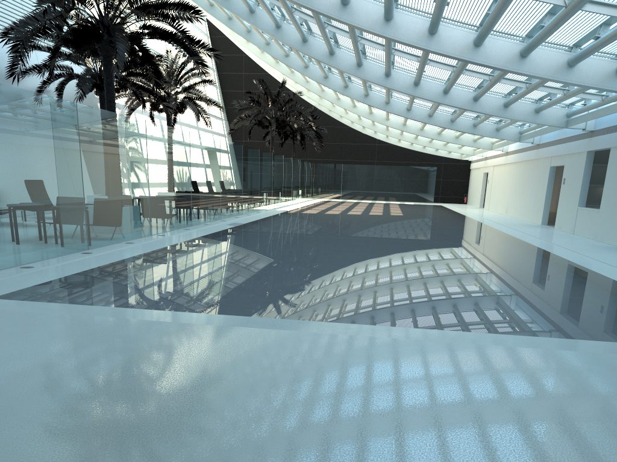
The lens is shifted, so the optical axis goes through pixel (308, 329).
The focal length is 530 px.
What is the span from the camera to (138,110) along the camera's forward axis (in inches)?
1038

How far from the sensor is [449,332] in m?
5.51

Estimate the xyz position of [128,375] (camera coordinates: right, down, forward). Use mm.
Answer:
(-1354, 354, 3943)

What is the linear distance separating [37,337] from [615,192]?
49.5 ft

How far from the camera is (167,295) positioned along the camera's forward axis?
22.3 feet

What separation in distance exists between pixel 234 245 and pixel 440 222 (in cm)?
1209

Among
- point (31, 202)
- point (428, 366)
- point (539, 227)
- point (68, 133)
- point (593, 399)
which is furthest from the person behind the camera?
point (539, 227)

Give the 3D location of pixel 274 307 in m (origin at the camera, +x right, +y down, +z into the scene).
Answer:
(-0.41, -0.26, 6.38)

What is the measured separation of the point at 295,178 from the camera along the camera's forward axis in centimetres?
3254

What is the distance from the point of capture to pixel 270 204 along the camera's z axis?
2591cm

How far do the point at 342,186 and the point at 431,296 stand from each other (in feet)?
114

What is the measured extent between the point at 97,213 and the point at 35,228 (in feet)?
6.48

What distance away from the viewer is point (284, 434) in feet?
10.2

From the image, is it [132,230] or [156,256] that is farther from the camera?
[132,230]

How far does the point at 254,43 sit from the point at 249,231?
12.0m

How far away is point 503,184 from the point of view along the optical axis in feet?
93.8

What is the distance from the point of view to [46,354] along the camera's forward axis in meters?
4.34

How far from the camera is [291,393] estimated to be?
373 cm

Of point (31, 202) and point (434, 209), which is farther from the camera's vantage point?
point (434, 209)

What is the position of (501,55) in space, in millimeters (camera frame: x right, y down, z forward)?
(3953, -5596, 10753)

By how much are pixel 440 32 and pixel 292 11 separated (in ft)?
16.3

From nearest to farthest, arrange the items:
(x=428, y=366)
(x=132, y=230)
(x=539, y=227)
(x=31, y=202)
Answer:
(x=428, y=366) < (x=31, y=202) < (x=132, y=230) < (x=539, y=227)

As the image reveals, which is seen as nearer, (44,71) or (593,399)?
(593,399)
